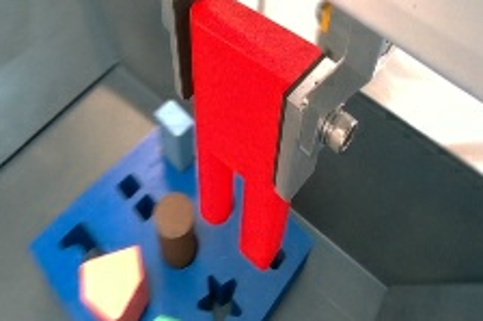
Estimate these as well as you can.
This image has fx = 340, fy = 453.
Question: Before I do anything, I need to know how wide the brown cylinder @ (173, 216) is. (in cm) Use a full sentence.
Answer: The width across the brown cylinder @ (173, 216) works out to 3.3 cm.

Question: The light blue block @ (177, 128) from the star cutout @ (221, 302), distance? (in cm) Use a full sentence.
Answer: The vector from the light blue block @ (177, 128) to the star cutout @ (221, 302) has a length of 15.8 cm.

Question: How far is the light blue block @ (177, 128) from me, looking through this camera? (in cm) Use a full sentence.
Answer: The z-distance from the camera to the light blue block @ (177, 128) is 38.3 cm.

